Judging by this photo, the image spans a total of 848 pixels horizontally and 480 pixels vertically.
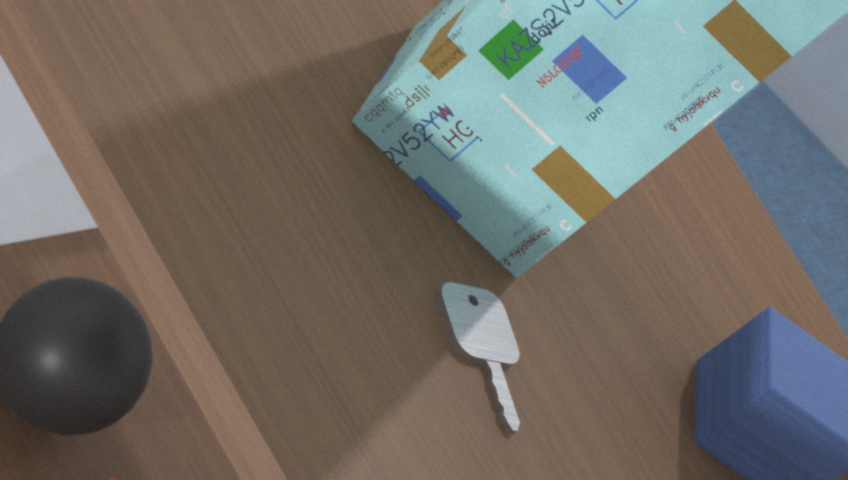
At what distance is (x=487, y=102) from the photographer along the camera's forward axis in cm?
80.4

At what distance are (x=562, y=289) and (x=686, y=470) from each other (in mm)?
68

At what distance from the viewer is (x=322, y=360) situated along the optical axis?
749 mm

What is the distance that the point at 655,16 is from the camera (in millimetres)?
773

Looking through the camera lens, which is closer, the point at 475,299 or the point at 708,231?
the point at 475,299

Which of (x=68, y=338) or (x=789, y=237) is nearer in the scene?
(x=68, y=338)

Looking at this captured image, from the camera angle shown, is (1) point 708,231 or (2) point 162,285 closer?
(2) point 162,285

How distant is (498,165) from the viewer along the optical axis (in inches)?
32.04

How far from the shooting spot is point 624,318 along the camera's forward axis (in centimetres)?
86.2

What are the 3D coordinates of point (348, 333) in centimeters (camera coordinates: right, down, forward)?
(-2.1, 2.6, 76.3)

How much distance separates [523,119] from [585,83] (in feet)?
0.08

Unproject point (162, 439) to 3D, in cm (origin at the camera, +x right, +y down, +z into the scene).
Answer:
(-10.1, 7.7, 105.1)

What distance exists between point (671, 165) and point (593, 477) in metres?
0.17

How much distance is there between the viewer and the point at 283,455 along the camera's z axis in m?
0.72

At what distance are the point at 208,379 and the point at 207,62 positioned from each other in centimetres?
11.1

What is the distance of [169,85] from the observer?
772 mm

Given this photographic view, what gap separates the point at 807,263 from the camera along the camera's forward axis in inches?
135.22
